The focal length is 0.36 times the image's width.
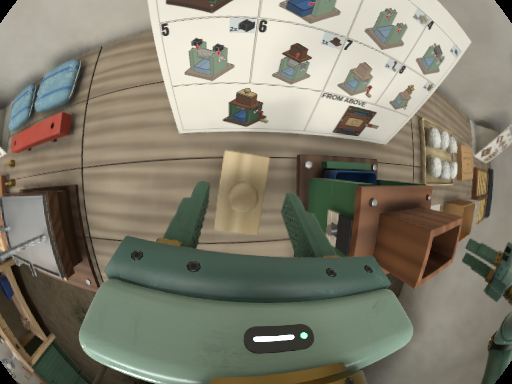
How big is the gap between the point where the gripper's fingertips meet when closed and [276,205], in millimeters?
172

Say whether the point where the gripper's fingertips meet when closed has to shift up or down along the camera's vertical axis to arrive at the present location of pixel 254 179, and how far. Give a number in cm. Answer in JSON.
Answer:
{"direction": "up", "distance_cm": 1.9}

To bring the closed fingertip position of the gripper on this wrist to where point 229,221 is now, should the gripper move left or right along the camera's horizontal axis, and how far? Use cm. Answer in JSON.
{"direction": "left", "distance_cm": 2.4}

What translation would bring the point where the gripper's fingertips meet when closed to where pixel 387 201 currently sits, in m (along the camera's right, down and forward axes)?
(0.154, 0.006, 0.017)

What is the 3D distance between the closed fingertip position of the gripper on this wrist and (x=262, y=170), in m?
0.070

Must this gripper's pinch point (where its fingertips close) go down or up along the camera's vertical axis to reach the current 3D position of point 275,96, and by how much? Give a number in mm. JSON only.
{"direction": "up", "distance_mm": 135}

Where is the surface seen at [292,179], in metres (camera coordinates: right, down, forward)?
(0.064, -0.022, 0.317)

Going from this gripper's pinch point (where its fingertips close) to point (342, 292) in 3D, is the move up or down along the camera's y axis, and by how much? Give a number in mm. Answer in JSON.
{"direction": "down", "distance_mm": 31}

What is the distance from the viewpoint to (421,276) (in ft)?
0.348

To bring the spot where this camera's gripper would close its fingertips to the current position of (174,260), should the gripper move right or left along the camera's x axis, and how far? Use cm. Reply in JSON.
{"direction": "left", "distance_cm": 2.0}

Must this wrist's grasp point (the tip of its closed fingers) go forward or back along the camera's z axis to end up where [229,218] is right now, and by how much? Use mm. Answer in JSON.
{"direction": "forward", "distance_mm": 63}

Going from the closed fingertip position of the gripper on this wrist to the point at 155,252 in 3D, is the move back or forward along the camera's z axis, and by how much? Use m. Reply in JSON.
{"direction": "back", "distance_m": 0.097}

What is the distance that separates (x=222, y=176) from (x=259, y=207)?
5.7cm

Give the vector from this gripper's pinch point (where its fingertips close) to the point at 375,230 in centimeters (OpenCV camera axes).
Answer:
(13.9, 3.8, 1.8)

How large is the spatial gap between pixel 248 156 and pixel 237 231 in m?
0.090

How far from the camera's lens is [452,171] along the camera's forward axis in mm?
351

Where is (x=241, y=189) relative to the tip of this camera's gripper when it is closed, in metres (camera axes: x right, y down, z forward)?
(-0.007, -0.007, 0.029)

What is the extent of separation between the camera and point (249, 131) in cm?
29.7

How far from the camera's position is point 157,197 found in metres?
0.288

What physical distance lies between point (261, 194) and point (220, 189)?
4.8 centimetres
